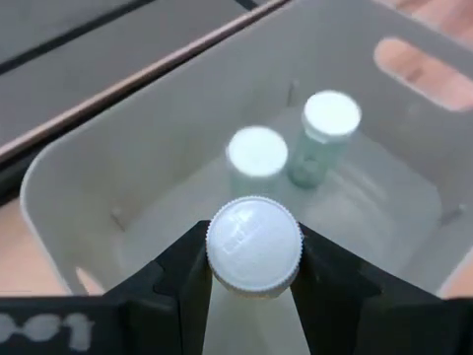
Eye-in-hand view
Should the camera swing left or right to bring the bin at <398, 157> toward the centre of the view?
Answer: right
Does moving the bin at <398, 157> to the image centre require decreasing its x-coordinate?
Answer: yes
